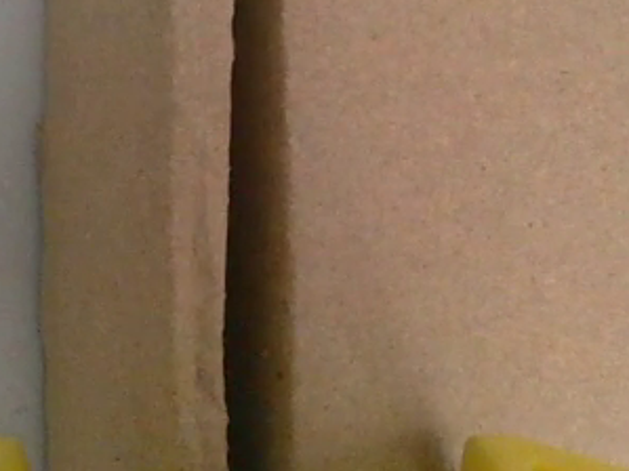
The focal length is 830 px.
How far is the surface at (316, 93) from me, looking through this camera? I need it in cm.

Somewhere near 8.8 cm.

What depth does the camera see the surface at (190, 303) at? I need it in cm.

Its depth is about 8.1 cm.

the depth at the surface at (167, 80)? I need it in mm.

80 mm.

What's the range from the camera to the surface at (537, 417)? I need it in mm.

Close to 107 mm.

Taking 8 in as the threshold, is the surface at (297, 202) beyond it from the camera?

no

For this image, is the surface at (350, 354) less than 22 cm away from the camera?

yes

